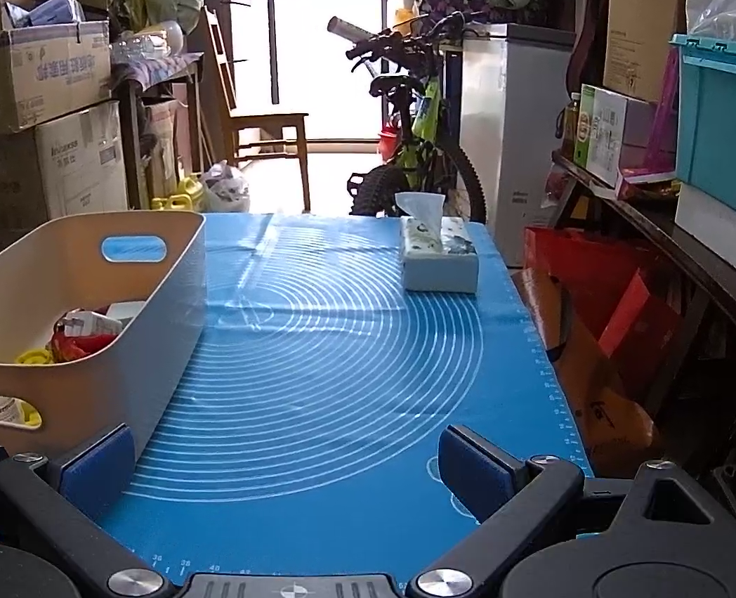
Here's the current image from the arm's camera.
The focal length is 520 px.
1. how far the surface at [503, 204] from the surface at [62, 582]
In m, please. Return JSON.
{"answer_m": 1.751}
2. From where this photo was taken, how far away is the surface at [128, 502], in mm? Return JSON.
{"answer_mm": 324}
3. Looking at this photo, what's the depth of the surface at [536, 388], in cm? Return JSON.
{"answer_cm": 46.8}
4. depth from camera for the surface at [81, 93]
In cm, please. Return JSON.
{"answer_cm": 111.8}
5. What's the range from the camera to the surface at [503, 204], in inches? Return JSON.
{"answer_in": 66.6}
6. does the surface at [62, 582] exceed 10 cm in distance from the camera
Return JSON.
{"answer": false}
